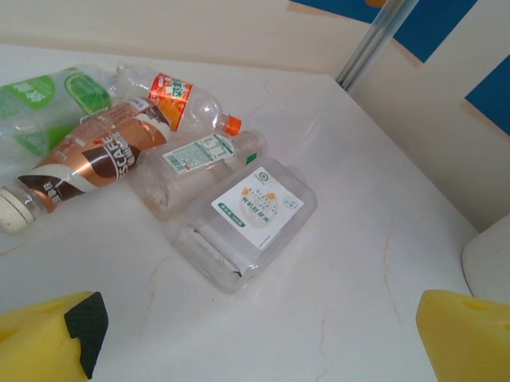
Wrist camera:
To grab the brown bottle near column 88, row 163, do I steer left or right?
left
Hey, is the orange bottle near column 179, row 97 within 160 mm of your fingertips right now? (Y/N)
N.
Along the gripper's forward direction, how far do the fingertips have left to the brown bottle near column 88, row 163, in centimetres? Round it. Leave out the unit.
17
